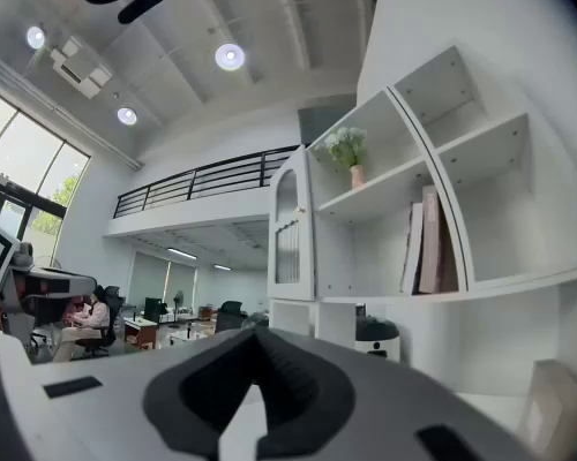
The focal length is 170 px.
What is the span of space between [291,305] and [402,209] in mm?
621

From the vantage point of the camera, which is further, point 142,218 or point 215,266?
point 215,266

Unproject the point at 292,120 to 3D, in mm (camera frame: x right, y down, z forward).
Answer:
(135, -2137, 3118)

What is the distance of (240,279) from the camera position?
6.399 meters

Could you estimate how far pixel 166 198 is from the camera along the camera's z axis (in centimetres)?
304.5

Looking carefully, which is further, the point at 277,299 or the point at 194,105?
the point at 194,105

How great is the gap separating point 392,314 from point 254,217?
2.066 meters

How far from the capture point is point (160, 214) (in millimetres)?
2839

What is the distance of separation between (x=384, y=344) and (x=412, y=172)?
119.4 centimetres

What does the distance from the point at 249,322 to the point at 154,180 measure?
415.8cm

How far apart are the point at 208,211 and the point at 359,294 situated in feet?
8.407

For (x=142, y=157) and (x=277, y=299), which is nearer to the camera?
(x=277, y=299)

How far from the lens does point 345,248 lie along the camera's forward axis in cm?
70.7

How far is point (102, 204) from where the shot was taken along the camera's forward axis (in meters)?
3.016

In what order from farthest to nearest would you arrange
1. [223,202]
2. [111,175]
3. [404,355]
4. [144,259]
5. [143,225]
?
[144,259], [111,175], [143,225], [223,202], [404,355]

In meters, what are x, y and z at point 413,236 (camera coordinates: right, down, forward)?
(0.333, 0.013, 0.425)

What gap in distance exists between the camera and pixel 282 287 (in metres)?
0.685

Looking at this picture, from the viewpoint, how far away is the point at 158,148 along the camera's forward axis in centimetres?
366.0

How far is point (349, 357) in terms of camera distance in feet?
0.221

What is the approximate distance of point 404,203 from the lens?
0.570m

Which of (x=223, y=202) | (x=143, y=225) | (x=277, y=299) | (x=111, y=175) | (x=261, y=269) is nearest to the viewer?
(x=277, y=299)

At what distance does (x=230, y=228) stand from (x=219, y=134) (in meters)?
2.104

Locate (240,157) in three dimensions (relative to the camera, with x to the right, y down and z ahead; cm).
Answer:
(-85.2, -137.5, 302.2)
